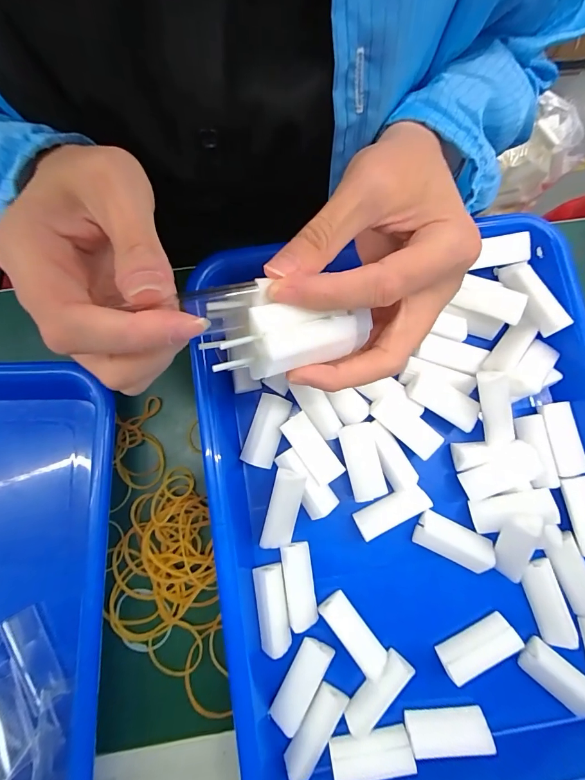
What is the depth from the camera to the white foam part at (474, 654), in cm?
21.7
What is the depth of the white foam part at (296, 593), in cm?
22.2
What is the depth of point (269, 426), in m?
0.227
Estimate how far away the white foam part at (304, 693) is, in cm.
21.2
